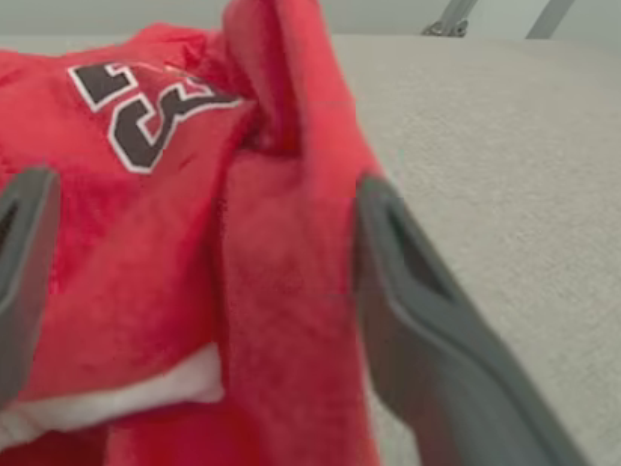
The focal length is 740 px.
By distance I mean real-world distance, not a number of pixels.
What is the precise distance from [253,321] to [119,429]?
33 mm

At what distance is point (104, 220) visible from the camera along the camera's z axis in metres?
0.138

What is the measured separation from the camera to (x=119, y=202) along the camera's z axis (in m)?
0.139

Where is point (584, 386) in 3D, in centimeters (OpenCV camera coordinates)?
(9.7, 5.5, 28.7)

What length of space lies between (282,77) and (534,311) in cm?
21.4

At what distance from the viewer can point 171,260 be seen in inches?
4.75

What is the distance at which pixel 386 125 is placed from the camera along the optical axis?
0.392 m

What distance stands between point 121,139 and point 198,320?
42 mm

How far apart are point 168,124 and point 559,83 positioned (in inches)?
19.69

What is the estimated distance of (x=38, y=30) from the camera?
2.268 ft

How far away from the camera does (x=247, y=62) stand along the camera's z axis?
0.433 ft

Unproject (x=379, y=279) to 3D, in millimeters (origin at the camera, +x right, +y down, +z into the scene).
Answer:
(8, 5, 88)

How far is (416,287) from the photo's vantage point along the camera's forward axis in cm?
8.7

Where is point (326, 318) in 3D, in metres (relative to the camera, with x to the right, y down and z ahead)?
(0.002, 0.012, 0.111)

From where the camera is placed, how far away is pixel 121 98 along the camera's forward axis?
0.477 feet

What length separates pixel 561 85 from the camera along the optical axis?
0.583 metres
